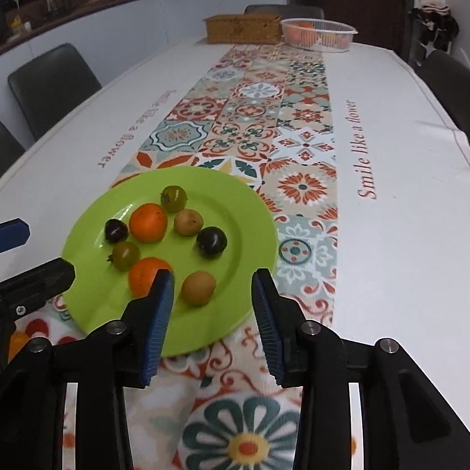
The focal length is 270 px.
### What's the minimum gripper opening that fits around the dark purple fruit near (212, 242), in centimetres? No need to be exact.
Approximately 3 cm.

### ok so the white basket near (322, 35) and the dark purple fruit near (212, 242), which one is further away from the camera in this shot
I'd go with the white basket.

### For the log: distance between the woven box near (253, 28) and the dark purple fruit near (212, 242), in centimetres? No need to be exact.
83 cm

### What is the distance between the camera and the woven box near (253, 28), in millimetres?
The camera is 767 mm from the woven box near (253, 28).

